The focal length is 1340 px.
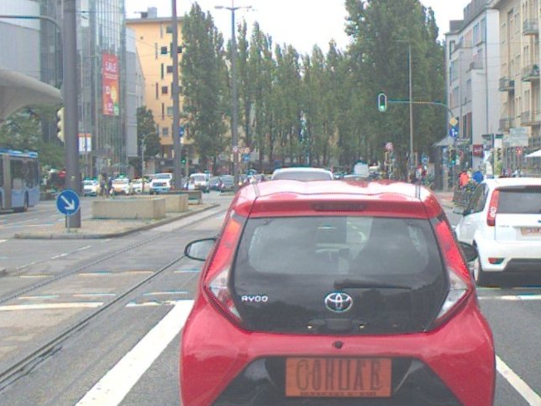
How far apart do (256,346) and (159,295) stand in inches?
417

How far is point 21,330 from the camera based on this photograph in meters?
13.2

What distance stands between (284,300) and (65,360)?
490 centimetres

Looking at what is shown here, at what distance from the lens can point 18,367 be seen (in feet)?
34.8

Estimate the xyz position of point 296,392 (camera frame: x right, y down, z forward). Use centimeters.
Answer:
(13, 86, 642)

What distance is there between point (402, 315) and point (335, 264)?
47.4 inches

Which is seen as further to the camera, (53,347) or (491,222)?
(491,222)

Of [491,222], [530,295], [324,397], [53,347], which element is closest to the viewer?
[324,397]

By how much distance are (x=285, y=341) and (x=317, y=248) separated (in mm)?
1245

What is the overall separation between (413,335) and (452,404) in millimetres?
366

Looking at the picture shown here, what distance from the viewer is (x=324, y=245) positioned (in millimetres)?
6523

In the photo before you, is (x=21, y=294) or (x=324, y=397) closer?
(x=324, y=397)

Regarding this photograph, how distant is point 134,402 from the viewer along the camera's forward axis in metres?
8.93

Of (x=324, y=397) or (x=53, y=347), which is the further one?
(x=53, y=347)

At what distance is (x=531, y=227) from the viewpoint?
57.9 feet

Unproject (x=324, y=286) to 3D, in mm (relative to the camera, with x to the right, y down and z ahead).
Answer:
(262, 384, 6535)

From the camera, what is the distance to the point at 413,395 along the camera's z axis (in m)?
6.44

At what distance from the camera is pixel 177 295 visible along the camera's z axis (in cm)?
1695

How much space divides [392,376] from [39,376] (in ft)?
15.0

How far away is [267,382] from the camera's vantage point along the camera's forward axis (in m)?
6.36

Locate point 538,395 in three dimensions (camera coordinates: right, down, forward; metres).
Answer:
(1.86, 1.27, 9.25)

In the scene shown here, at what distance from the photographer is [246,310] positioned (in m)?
6.47

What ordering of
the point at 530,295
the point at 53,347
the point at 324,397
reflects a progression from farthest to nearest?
the point at 530,295 > the point at 53,347 > the point at 324,397
